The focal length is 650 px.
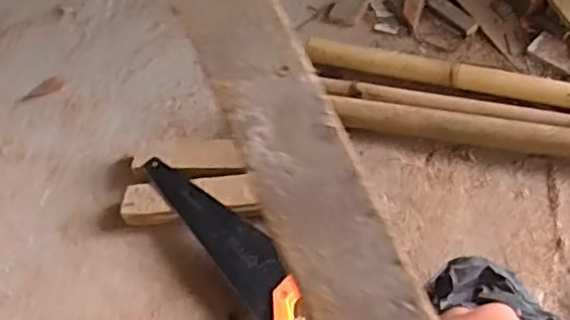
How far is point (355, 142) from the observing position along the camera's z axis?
107.3 cm

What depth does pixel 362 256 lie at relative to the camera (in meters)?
0.188

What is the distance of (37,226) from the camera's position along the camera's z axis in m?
1.089

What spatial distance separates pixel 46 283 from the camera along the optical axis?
3.364 ft

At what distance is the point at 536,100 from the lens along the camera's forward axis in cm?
104.5

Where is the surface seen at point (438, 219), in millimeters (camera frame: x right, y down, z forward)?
(231, 89, 951)

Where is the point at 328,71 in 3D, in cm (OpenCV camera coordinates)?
(8.4, -15.8, 117.5)

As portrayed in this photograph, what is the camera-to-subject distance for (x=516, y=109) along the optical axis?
3.354 ft

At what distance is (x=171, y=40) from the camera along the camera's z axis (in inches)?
50.47

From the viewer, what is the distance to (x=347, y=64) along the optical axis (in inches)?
45.62

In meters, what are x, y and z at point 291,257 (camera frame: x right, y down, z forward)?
(0.003, 0.028, 0.192)

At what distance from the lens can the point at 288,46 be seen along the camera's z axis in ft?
0.728
